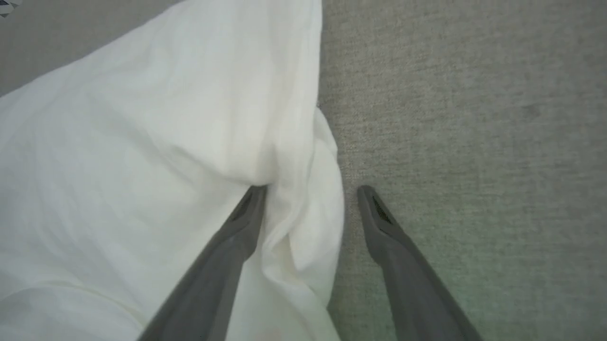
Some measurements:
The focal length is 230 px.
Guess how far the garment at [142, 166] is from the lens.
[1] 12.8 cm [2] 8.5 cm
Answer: 1
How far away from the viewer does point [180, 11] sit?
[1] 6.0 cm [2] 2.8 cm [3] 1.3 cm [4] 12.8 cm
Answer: 4
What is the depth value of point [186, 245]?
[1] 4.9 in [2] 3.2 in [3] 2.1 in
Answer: 1
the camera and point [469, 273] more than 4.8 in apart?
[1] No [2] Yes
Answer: 1
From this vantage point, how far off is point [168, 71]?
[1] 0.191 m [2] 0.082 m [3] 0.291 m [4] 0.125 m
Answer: 4
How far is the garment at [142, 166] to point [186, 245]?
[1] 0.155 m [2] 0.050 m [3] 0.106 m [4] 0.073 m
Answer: 2
